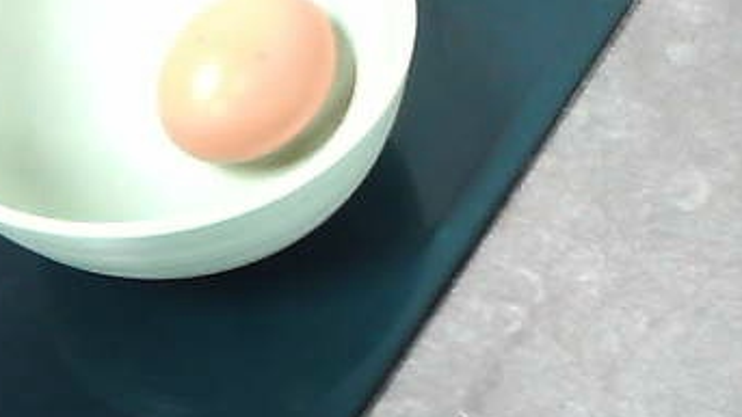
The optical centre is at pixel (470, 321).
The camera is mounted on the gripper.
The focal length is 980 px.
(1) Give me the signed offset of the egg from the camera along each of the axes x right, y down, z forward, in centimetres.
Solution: (-6.0, -6.7, 26.4)
